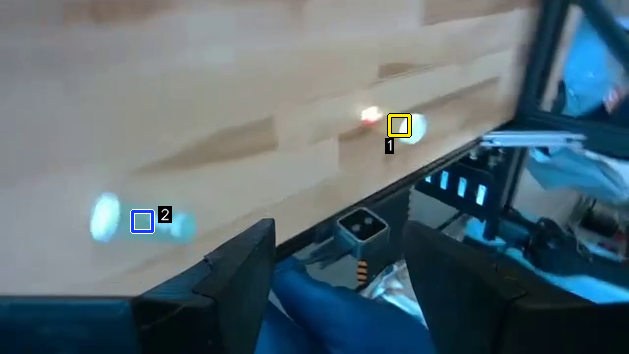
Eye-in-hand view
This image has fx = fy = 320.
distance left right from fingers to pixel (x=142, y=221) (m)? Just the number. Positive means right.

-0.135

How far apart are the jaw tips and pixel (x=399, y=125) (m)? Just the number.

0.199

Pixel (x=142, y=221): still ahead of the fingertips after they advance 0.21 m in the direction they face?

No

